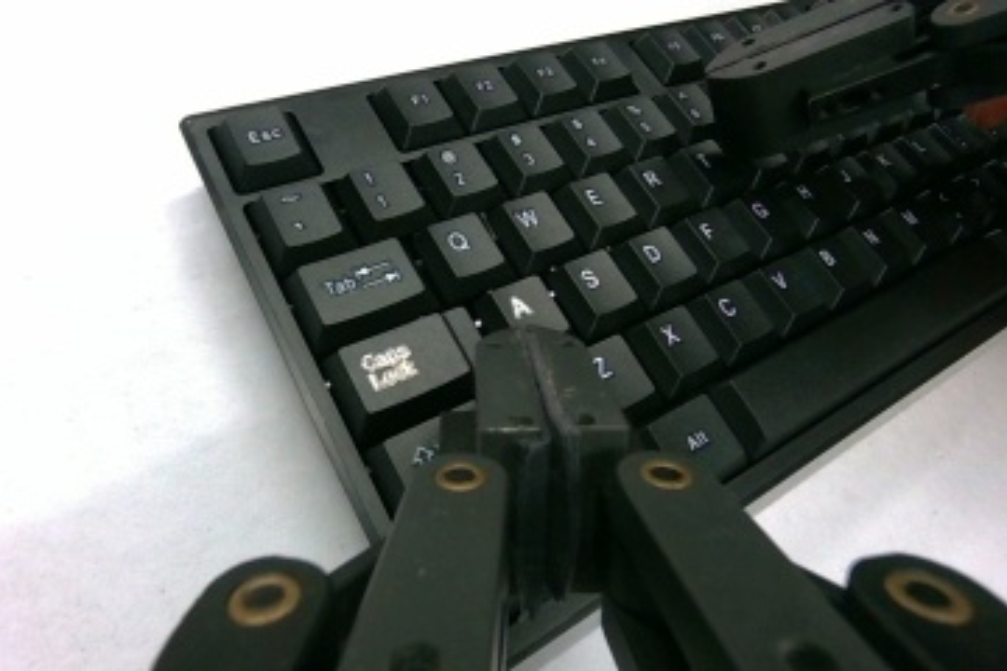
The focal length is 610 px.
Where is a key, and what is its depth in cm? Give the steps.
Location: (398, 376)
Edges: (337, 404), (460, 351)
Size in the image = √((460 − 337)² + (404 − 351)²) = 134 px
True size ≈ 2.5 cm
Depth = focal length × true size ÷ size in the image = 610 × 2.5 ÷ 134 = 11.4 cm
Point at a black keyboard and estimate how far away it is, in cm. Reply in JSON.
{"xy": [465, 199], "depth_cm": 13.6}
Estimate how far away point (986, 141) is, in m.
0.20
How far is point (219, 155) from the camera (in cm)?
13.1
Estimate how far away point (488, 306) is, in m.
0.13
